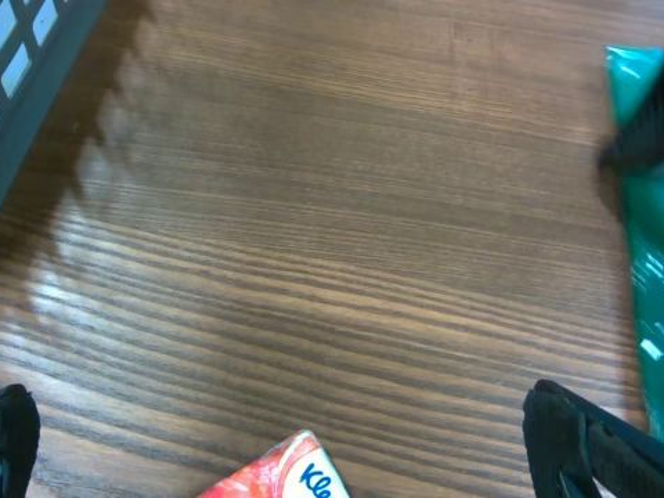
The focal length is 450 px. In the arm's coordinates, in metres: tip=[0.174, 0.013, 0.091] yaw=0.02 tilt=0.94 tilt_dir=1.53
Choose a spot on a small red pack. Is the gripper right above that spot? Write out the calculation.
Small red pack: pixel (284, 475)
Where the gripper would land: (269, 443)
Error right in the image ≈ 0.006 m
Error up in the image ≈ -0.011 m
Image right, in the arm's axes = (cos(yaw), sin(yaw)) = (cos(0.02), sin(0.02)) = (1.000, 0.020)
Image up, in the arm's axes = (-sin(yaw), cos(yaw)) = (-0.020, 1.000)
Move = error right * image right + error up * image up = 0.006 * (1.000, 0.020) + (-0.011) * (-0.020, 1.000) = (0.006, -0.011) m
Goal = tip + move = (0.174, 0.013) + (0.006, -0.011) = (0.180, 0.002) m
Length of the move = sqrt(0.006^2 + (-0.011)^2) = 0.013 m
Lined up (within 0.02 m)? 0.013 < 0.02, so yes
